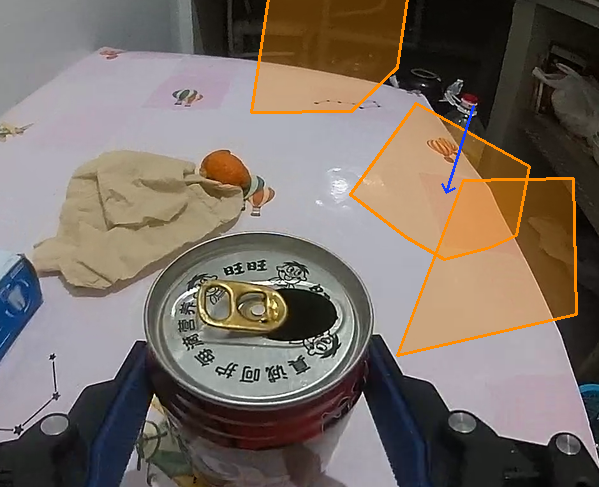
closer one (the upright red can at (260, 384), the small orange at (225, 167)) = the upright red can
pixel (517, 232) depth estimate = 42 inches
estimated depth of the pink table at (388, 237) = 10 inches
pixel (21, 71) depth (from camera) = 17 inches
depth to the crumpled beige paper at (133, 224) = 9 inches
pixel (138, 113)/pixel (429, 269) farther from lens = pixel (138, 113)
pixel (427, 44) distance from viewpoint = 51 inches
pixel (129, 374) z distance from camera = 3 inches
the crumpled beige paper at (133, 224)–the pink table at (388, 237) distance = 7 inches
